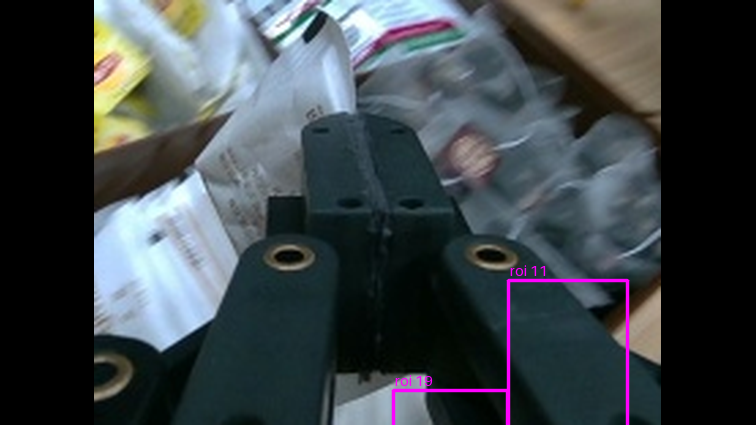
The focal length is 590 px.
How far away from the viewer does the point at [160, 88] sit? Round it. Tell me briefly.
The point at [160, 88] sits about 21 cm away.
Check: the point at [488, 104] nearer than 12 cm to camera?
no
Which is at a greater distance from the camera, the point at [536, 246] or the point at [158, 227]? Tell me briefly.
the point at [536, 246]
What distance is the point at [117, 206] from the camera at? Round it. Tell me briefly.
Approximately 18 cm.
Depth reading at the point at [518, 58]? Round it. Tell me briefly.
I'd say 28 cm.
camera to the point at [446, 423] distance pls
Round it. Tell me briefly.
It's roughly 8 cm from the lens.
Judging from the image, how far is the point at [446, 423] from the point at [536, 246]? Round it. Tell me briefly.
Roughly 13 cm.
